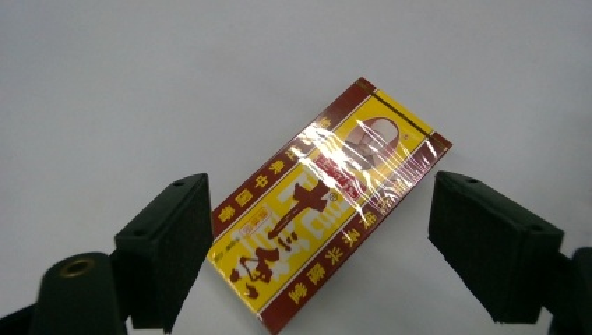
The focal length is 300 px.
For the box at (328, 203) and the spot at pixel (159, 320), whose distance to the camera is larger? Reply in plain English. -> Looks like the box at (328, 203).
For the spot at pixel (479, 264) and the spot at pixel (313, 32), whose distance to the camera is larger? Reply in plain English. -> Looks like the spot at pixel (313, 32).
For the spot at pixel (147, 34) and the spot at pixel (101, 237), whose distance to the camera is larger? Reply in plain English. -> Looks like the spot at pixel (147, 34).
How far do you reckon the spot at pixel (479, 264) is from the box at (328, 203)? A rough figure will do. Reply in plain English. -> They're about 76 mm apart.
Tell me how far into the scene the spot at pixel (408, 233) sits, measured from the camera. A rough figure will do. Reply in plain English. -> That's 156 mm.
Give me the range from the camera to the spot at pixel (366, 148). A rough figure will do. Reply in plain English. -> Roughly 152 mm from the viewpoint.
Distance between the spot at pixel (366, 148) and the spot at pixel (101, 237) please
A rough figure will do. Reply in plain English. -> Roughly 152 mm in a straight line.
